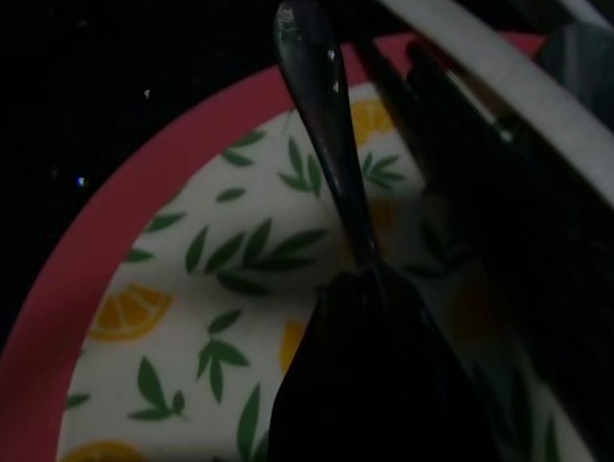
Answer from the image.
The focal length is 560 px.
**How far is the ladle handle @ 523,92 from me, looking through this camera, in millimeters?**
Roughly 142 millimeters from the viewpoint.

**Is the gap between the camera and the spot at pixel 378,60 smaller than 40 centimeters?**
yes

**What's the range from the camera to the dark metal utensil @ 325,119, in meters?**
Around 0.146 meters.

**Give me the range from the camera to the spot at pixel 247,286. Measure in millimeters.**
Roughly 136 millimeters from the viewpoint.

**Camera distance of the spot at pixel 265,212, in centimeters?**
It's 14.6 centimeters away.

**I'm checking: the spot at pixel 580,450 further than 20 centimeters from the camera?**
no

